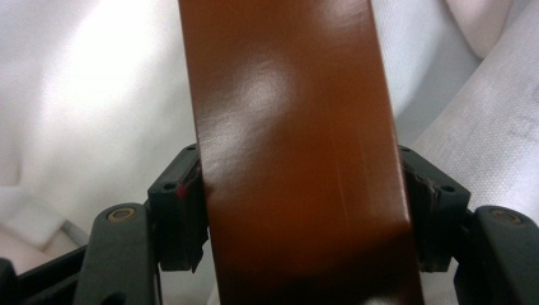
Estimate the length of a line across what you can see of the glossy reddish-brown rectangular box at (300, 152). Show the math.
Real size ≈ 5.0 cm
Endpoints: (202, 166), (394, 139)
Apparent size = √((394 - 202)² + (166 - 139)²) = 194 px
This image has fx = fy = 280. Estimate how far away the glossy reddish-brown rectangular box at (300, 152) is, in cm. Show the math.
Depth = focal length × real size / apparent size = 280 × 5.0 / 194 = 7.2 cm
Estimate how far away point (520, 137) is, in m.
0.090
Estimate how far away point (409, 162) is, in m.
0.084
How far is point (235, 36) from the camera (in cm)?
7.3
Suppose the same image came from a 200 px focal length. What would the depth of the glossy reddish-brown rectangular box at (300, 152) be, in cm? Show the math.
Depth = focal length × real size / apparent size = 200 × 5.0 / 194 = 5.2 cm
